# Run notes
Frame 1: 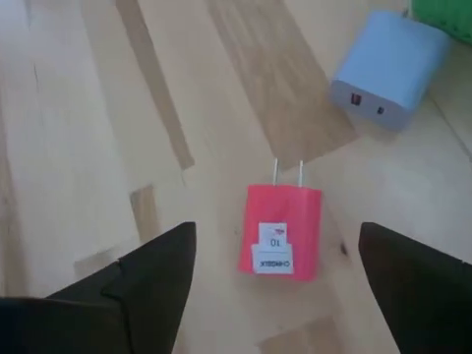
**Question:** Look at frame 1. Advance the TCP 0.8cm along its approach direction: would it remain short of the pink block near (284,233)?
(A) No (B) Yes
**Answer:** (B)

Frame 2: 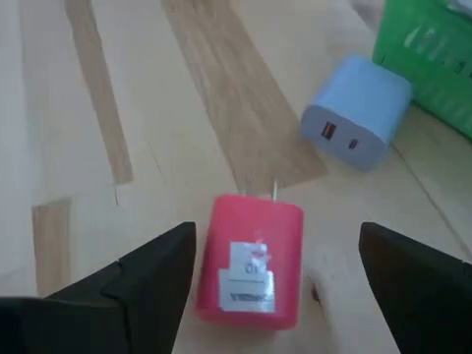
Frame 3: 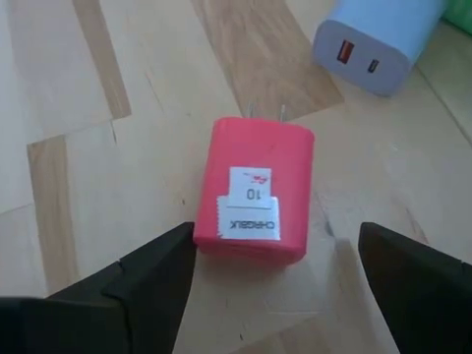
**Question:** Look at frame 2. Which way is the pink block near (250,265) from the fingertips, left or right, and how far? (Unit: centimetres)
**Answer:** left: 1.0cm

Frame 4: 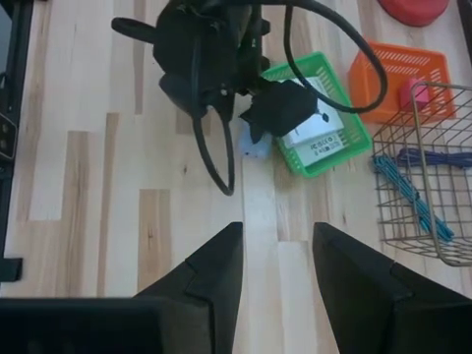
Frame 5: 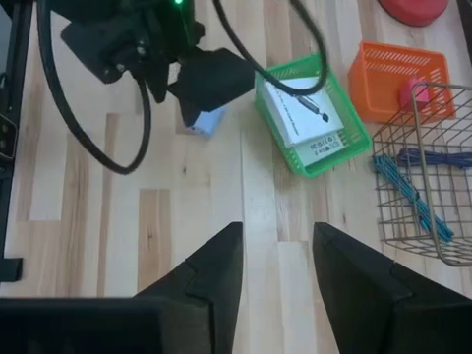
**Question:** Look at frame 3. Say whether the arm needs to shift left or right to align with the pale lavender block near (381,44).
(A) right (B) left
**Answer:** (A)

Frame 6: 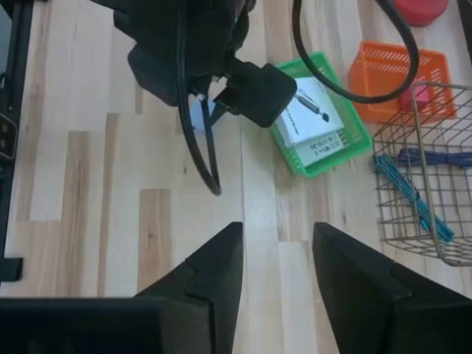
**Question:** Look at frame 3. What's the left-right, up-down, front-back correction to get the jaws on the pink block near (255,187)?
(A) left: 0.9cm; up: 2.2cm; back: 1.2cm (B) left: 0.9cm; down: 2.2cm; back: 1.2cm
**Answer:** (A)

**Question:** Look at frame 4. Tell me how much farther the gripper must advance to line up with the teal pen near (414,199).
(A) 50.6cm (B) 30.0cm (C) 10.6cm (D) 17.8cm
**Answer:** (B)

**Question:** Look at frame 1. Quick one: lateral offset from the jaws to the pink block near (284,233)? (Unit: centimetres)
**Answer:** right: 0.4cm

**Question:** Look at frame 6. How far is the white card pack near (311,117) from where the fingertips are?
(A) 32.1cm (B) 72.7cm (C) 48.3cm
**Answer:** (A)

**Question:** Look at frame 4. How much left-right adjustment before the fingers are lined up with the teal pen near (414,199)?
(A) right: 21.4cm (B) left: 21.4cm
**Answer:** (A)

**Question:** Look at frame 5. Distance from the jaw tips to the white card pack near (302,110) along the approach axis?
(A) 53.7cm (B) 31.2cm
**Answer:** (B)

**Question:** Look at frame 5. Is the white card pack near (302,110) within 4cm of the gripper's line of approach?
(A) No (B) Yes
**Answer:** (A)

